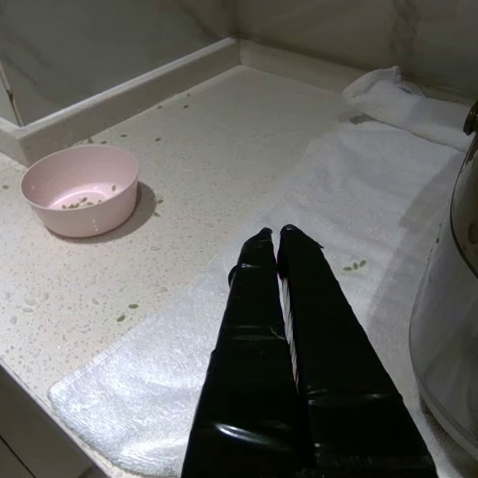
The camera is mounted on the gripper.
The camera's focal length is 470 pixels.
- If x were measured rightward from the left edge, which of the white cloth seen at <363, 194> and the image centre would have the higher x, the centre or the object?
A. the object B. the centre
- A
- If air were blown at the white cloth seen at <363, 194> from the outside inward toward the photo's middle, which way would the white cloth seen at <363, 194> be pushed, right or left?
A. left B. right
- A
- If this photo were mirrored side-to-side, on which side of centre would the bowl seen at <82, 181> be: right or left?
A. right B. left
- A
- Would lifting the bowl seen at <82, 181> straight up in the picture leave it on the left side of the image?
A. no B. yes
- B
